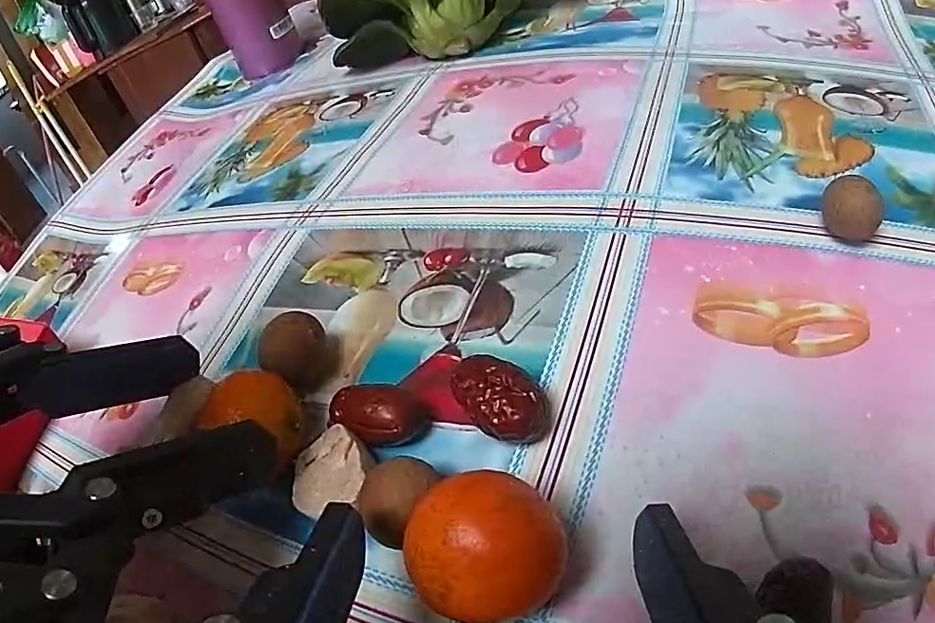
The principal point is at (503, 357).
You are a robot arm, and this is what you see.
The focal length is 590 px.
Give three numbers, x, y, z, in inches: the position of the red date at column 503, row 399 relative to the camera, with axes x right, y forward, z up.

(0.0, 5.8, -0.4)

